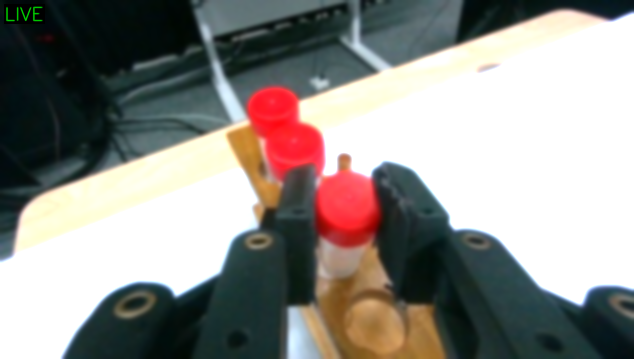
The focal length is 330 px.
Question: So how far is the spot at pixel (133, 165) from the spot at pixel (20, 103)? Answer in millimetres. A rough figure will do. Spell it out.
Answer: one thousand forty millimetres

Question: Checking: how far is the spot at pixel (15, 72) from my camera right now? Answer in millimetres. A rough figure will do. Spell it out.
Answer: nine hundred eighty-four millimetres

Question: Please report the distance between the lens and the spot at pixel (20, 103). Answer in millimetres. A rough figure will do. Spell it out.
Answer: one thousand twenty-nine millimetres

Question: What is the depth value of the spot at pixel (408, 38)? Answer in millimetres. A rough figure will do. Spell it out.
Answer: one thousand eight hundred thirty-two millimetres

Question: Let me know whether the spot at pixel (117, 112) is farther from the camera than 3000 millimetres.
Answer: nope

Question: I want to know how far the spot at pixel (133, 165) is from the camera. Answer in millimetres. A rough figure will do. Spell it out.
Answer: three hundred forty-six millimetres

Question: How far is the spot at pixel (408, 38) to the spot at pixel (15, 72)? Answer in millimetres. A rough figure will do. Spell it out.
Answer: one thousand seven hundred thirty-six millimetres

